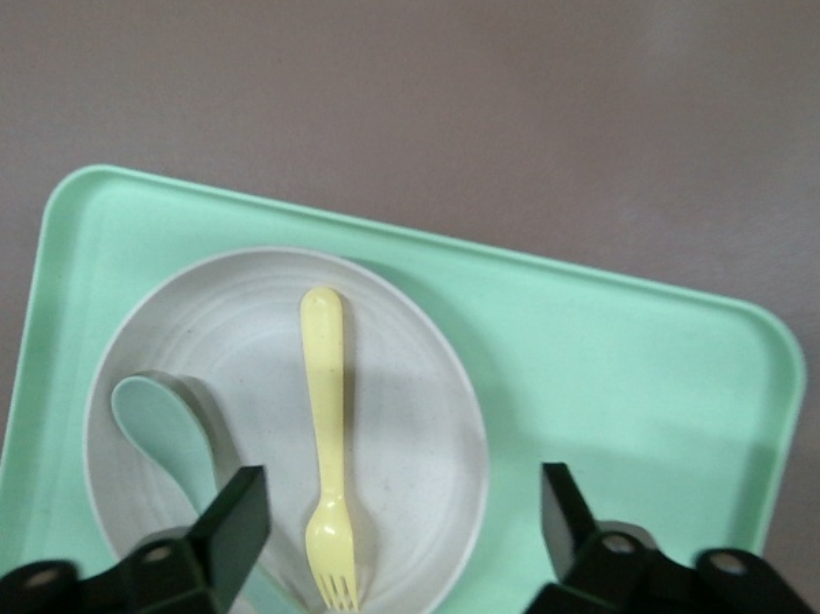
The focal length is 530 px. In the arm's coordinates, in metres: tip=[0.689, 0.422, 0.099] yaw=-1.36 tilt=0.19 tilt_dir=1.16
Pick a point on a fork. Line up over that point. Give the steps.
Fork: pixel (329, 531)
Spot straight below the gripper: (445, 410)
Gap right in the picture: about -0.058 m
Gap up in the picture: about -0.060 m
Picture right, in the arm's axes = (cos(yaw), sin(yaw)) = (cos(-1.36), sin(-1.36)) = (0.209, -0.978)
Picture up, in the arm's axes = (-sin(yaw), cos(yaw)) = (0.978, 0.209)
Move = gap right * picture right + gap up * picture up = -0.058 * (0.209, -0.978) + (-0.060) * (0.978, 0.209) = (-0.071, 0.044) m
New position = tip + move = (0.689, 0.422) + (-0.071, 0.044) = (0.618, 0.466) m
Distance to move = sqrt((-0.071)^2 + 0.044^2) = 0.084 m
Lined up before moving (within 0.02 m)? 0.084 >= 0.02, so no
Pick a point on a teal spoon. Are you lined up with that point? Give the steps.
Teal spoon: pixel (153, 412)
Spot straight below the gripper: (445, 410)
Gap right in the picture: about -0.143 m
Gap up in the picture: about 0.000 m
Picture right, in the arm's axes = (cos(yaw), sin(yaw)) = (cos(-1.36), sin(-1.36)) = (0.209, -0.978)
Picture up, in the arm's axes = (-sin(yaw), cos(yaw)) = (0.978, 0.209)
Move = gap right * picture right + gap up * picture up = -0.143 * (0.209, -0.978) + 0.000 * (0.978, 0.209) = (-0.030, 0.140) m
New position = tip + move = (0.689, 0.422) + (-0.030, 0.140) = (0.659, 0.562) m
Distance to move = sqrt((-0.030)^2 + 0.140^2) = 0.143 m
Lined up (within 0.02 m)? 0.143 >= 0.02, so no
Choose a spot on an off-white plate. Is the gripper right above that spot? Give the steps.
Off-white plate: pixel (220, 326)
Spot straight below the gripper: (445, 410)
Gap right in the picture: about -0.115 m
Gap up in the picture: about 0.041 m
Picture right, in the arm's axes = (cos(yaw), sin(yaw)) = (cos(-1.36), sin(-1.36)) = (0.209, -0.978)
Picture up, in the arm's axes = (-sin(yaw), cos(yaw)) = (0.978, 0.209)
Move = gap right * picture right + gap up * picture up = -0.115 * (0.209, -0.978) + 0.041 * (0.978, 0.209) = (0.016, 0.121) m
New position = tip + move = (0.689, 0.422) + (0.016, 0.121) = (0.705, 0.543) m
Distance to move = sqrt(0.016^2 + 0.121^2) = 0.122 m
Lined up (within 0.02 m)? 0.122 >= 0.02, so no
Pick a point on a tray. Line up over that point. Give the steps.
Tray: pixel (656, 388)
Spot straight below the gripper: (445, 410)
Gap right in the picture: about 0.099 m
Gap up in the picture: about 0.010 m
Picture right, in the arm's axes = (cos(yaw), sin(yaw)) = (cos(-1.36), sin(-1.36)) = (0.209, -0.978)
Picture up, in the arm's axes = (-sin(yaw), cos(yaw)) = (0.978, 0.209)
Move = gap right * picture right + gap up * picture up = 0.099 * (0.209, -0.978) + 0.010 * (0.978, 0.209) = (0.030, -0.095) m
New position = tip + move = (0.689, 0.422) + (0.030, -0.095) = (0.719, 0.327) m
Distance to move = sqrt(0.030^2 + (-0.095)^2) = 0.100 m
Lined up before moving (within 0.02 m)? 0.100 >= 0.02, so no
